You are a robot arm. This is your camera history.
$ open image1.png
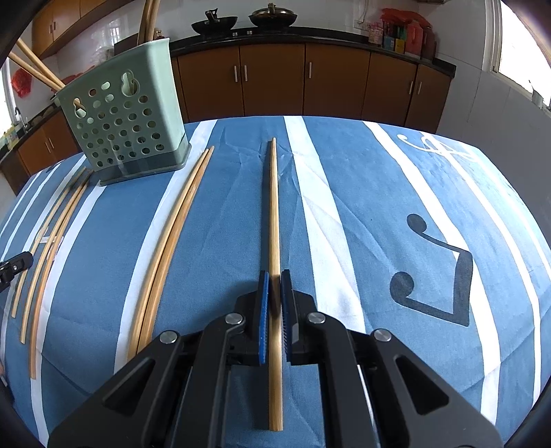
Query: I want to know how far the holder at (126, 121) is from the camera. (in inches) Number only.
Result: 6.0
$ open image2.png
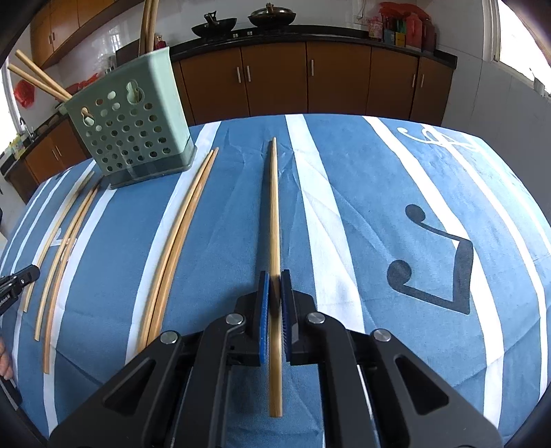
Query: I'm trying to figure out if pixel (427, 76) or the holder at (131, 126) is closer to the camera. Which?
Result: holder at (131, 126)
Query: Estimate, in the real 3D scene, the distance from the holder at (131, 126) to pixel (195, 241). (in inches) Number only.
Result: 5.7
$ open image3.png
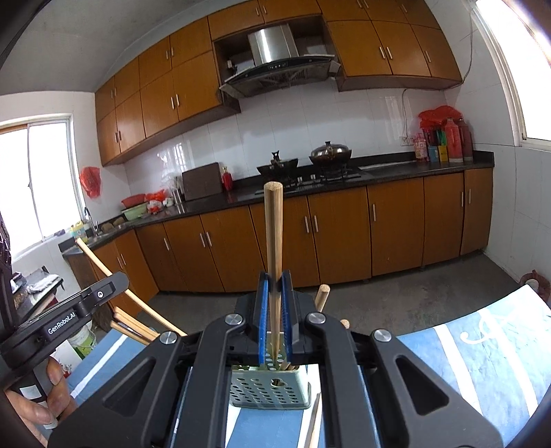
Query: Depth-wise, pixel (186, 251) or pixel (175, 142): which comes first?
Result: pixel (186, 251)
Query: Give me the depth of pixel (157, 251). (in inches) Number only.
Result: 63.9
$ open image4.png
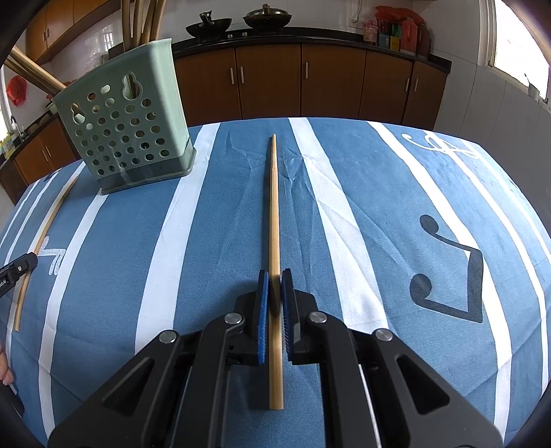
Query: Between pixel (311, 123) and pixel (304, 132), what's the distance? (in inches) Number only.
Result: 1.4
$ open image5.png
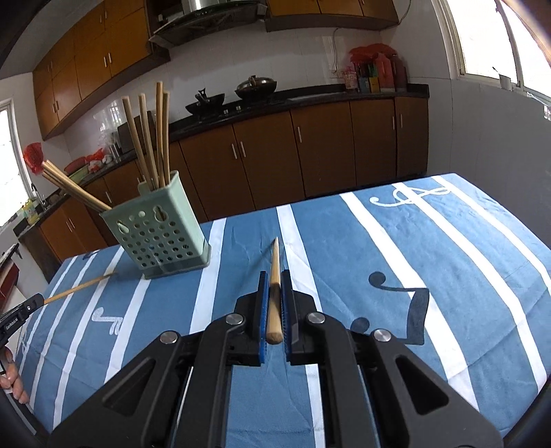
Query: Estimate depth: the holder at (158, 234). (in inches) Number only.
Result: 10.5
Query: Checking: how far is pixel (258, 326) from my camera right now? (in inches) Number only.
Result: 3.0
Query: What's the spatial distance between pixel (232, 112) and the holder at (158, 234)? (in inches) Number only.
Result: 50.8
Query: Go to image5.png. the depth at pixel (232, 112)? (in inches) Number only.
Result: 50.8
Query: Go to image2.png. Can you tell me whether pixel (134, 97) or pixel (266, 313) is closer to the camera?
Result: pixel (266, 313)
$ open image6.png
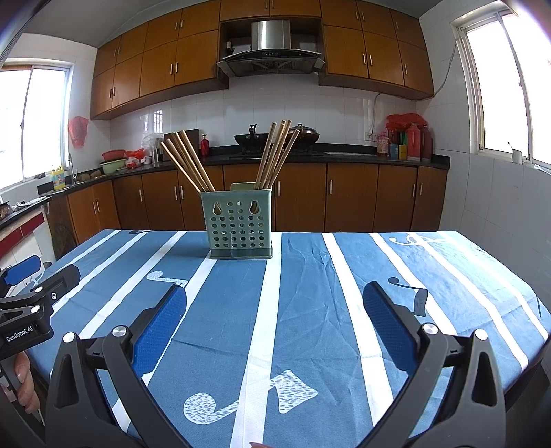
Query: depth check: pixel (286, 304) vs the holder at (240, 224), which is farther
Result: holder at (240, 224)
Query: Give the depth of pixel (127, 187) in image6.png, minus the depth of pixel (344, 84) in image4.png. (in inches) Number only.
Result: 18.4
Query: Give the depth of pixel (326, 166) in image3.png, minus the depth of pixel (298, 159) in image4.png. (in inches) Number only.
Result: 47.3
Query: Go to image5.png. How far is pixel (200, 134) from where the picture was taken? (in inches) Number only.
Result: 47.7
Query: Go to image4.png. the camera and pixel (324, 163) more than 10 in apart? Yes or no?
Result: No.
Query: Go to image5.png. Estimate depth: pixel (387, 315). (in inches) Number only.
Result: 7.4
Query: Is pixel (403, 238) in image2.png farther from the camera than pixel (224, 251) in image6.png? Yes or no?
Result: No.
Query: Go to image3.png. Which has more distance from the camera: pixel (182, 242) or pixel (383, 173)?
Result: pixel (182, 242)
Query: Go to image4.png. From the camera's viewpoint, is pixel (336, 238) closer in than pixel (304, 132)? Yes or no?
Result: Yes.
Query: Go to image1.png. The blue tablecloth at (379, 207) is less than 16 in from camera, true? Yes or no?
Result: Yes.
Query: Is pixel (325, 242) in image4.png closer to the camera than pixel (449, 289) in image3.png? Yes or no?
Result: Yes.
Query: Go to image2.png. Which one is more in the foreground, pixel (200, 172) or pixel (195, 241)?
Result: pixel (195, 241)
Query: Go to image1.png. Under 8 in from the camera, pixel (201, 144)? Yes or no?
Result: No.
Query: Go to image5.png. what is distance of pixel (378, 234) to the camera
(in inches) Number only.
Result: 11.6
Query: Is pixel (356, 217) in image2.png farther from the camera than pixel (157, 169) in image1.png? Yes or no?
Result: No.
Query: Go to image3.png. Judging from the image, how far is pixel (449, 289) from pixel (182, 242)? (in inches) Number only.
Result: 77.6
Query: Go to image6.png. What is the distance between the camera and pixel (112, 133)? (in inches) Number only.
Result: 74.3
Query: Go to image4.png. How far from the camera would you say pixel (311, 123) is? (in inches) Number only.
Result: 10.9
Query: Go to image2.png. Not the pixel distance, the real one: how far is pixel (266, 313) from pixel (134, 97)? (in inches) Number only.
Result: 8.4
